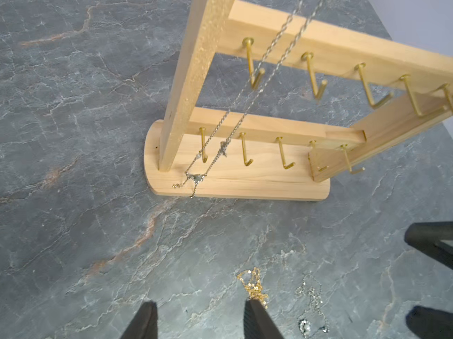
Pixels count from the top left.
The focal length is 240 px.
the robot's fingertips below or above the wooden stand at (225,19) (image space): below
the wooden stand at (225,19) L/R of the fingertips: right
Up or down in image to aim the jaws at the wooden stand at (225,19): up
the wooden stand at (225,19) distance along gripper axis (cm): 7.0
